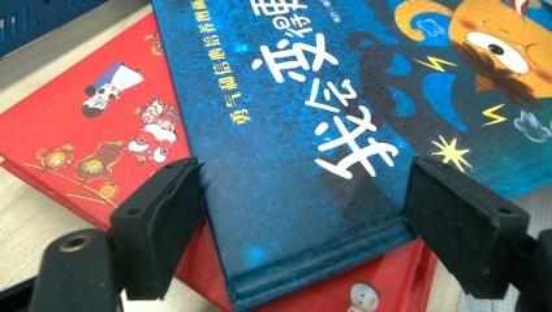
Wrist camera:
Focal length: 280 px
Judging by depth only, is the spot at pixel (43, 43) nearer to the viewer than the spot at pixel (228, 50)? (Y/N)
N
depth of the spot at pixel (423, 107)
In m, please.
0.118
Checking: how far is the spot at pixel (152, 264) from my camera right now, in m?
0.062
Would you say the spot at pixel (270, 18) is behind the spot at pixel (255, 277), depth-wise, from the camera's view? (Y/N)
Y
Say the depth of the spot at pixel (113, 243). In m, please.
0.061
